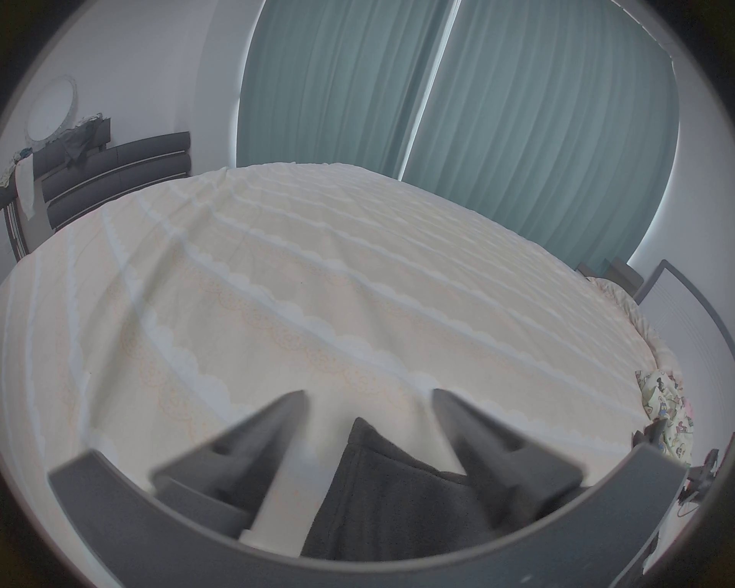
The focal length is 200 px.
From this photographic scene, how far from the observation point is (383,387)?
0.120 meters

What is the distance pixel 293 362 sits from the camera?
0.118 m

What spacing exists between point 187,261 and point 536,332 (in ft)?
1.366

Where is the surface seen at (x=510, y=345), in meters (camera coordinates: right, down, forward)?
(0.155, 0.055, 0.181)

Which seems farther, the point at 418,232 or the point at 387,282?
the point at 418,232

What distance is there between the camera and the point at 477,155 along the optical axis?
3.013 feet

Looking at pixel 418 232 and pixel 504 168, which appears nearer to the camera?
pixel 418 232

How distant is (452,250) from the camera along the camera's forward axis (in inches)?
13.08

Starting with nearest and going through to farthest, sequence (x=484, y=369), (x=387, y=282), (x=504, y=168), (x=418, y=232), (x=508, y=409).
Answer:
(x=508, y=409) < (x=484, y=369) < (x=387, y=282) < (x=418, y=232) < (x=504, y=168)

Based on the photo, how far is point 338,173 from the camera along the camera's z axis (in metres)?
0.659

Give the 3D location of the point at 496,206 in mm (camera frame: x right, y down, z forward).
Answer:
(808, -545, 1037)

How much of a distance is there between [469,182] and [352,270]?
1.225 m

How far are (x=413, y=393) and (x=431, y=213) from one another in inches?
19.88

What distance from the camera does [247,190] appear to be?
33.2 centimetres

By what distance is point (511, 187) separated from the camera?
940 mm

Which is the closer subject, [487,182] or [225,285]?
[225,285]

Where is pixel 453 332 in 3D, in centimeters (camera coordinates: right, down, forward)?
(8.1, 3.5, 17.5)

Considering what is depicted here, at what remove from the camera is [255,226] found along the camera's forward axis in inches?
9.20

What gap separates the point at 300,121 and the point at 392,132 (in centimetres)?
70.0

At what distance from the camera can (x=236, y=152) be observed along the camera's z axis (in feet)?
4.681

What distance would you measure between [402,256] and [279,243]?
156 mm

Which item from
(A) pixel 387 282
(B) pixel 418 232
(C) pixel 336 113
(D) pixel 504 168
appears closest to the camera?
(A) pixel 387 282

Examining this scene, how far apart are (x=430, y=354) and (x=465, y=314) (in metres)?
0.082
